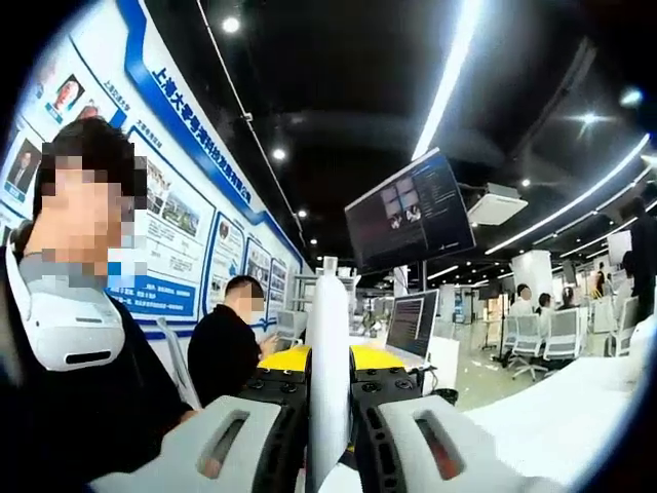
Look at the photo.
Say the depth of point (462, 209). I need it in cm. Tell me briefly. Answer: Maybe 56 cm.
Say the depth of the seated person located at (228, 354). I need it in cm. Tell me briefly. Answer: Maybe 78 cm.
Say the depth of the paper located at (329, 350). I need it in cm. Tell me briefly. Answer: Maybe 9 cm.
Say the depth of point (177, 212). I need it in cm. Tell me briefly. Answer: Maybe 129 cm.
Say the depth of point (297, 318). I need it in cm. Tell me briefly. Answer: Maybe 323 cm.
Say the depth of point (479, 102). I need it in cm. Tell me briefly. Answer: Maybe 137 cm.
